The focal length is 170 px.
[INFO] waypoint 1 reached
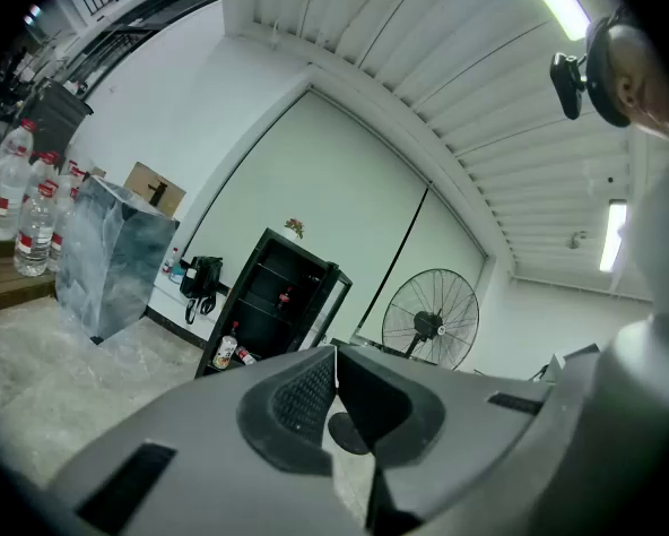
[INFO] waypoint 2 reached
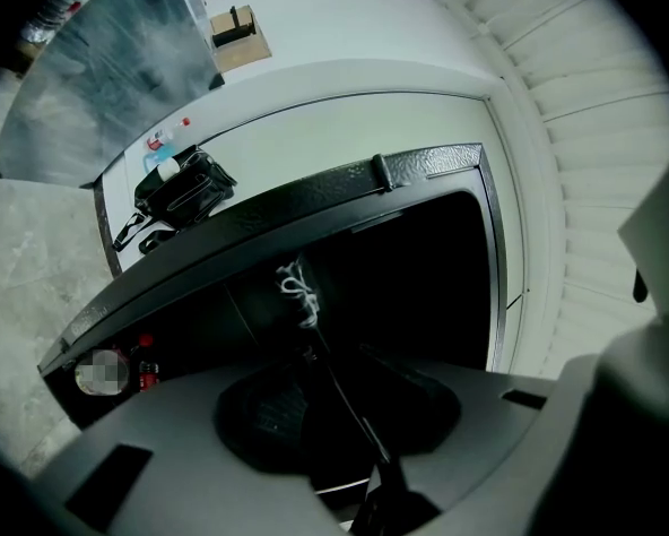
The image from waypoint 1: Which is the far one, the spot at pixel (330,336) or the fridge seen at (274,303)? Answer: The spot at pixel (330,336)
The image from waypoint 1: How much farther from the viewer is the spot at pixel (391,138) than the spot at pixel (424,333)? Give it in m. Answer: 0.56 meters
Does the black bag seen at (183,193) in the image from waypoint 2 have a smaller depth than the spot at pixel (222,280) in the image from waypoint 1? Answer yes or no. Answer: Yes
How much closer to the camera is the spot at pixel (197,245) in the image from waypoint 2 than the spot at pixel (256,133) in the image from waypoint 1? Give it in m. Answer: 1.08 meters
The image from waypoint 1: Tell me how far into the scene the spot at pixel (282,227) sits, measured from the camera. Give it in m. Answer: 1.37 meters
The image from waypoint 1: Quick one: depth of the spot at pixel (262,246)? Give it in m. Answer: 0.74 meters
